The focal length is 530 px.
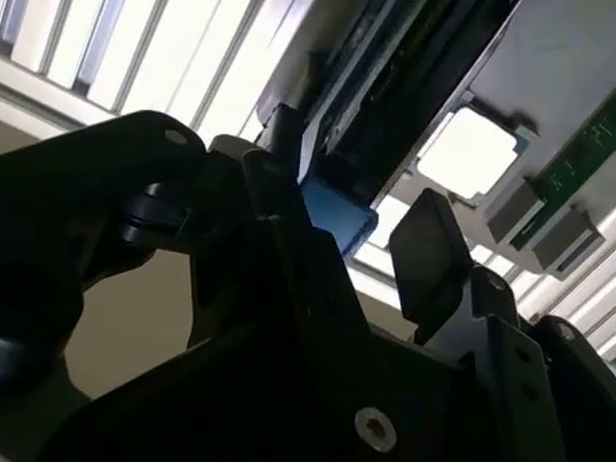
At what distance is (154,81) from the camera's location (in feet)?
0.94

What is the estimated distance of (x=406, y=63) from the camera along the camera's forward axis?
11.7cm

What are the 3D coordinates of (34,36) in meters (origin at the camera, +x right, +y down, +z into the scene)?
(-0.144, -0.102, 0.277)

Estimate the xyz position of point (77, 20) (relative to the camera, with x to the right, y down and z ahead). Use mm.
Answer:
(-119, -108, 271)

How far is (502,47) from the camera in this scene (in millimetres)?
250

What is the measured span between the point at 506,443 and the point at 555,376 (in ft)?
0.12

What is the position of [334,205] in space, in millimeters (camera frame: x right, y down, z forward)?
(7, -6, 131)

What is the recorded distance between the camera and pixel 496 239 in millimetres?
297

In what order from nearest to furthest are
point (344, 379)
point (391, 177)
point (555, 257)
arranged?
point (344, 379), point (391, 177), point (555, 257)

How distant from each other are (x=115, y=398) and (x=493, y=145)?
0.24 m

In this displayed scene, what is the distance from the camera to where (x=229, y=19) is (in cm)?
26.4

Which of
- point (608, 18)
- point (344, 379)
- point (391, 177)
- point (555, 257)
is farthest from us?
point (555, 257)

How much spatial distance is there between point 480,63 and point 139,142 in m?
0.07

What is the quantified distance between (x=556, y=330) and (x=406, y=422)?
54 millimetres

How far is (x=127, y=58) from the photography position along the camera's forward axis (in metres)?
0.28

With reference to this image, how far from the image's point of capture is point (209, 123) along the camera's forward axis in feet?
0.98

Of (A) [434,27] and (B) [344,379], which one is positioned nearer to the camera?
(B) [344,379]

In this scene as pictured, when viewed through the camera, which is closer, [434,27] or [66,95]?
[434,27]

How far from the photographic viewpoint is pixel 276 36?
265 mm

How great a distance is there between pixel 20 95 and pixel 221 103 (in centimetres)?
11.6

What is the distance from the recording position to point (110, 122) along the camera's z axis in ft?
0.34

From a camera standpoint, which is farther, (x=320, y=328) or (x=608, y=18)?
(x=608, y=18)
